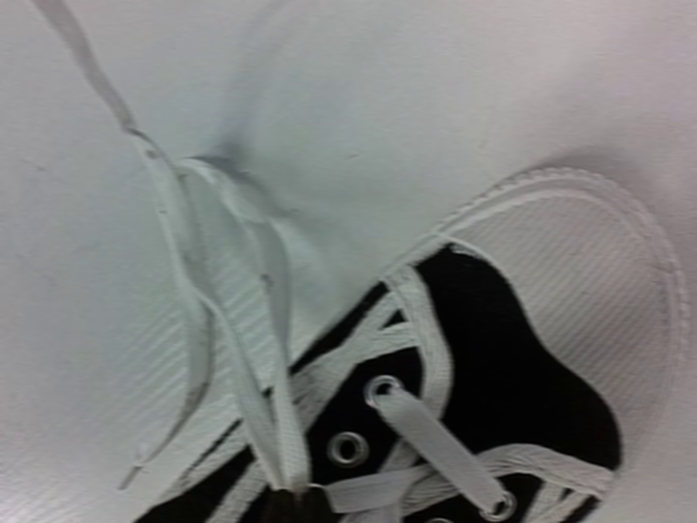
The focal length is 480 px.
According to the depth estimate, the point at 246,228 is 16.9 centimetres from the camera.
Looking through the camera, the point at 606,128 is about 14.9 centimetres away.
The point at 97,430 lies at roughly 17.9 centimetres from the camera.
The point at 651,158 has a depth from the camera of 14.4 centimetres.
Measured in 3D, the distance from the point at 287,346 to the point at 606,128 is 13.4 centimetres.
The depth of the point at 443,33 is 16.5 centimetres.
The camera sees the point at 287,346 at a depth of 16.1 centimetres.
